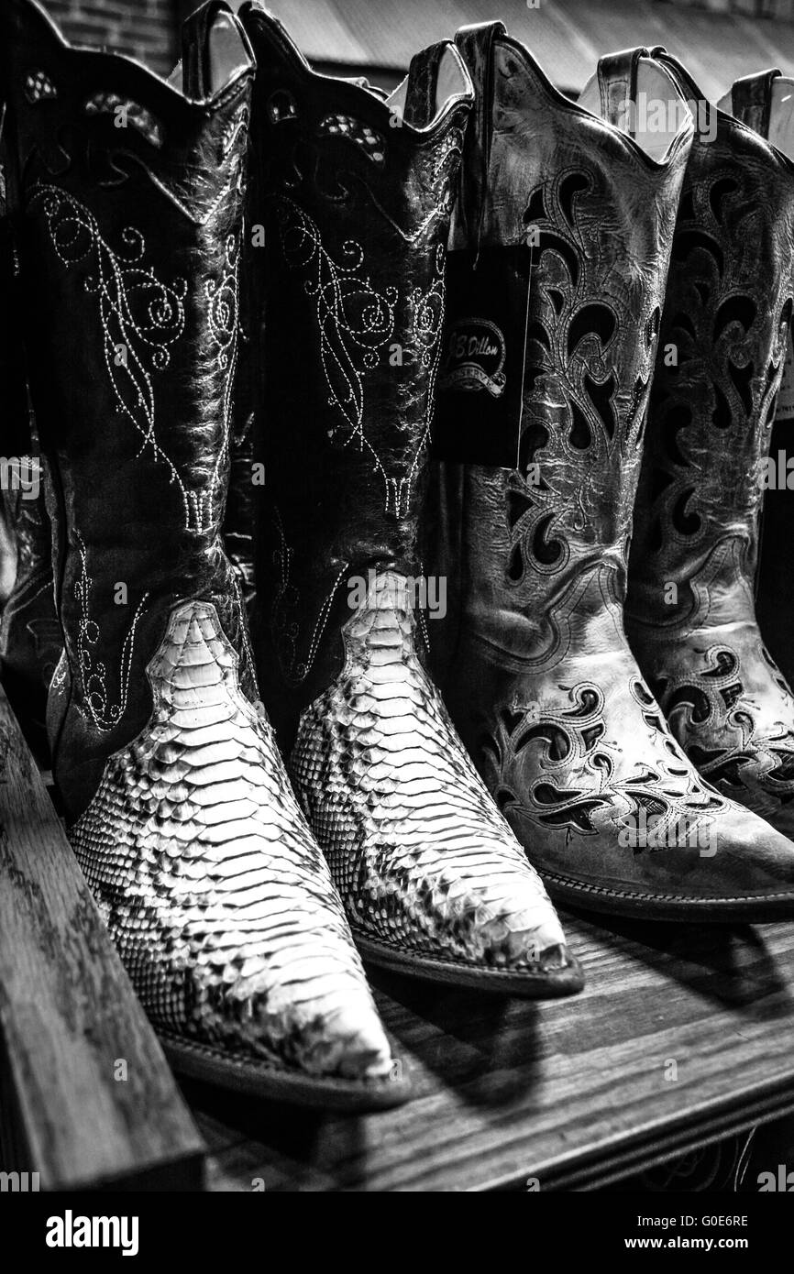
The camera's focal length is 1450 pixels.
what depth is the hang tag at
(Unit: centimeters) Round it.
Around 65 centimeters.

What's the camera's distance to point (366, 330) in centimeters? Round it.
Around 60 centimeters.

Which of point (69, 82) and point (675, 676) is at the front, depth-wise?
Point (69, 82).

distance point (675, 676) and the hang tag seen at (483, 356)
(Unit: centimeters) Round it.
Around 20 centimeters.

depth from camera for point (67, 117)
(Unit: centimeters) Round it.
Around 52 centimeters.

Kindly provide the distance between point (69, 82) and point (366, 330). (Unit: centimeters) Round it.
Around 15 centimeters.

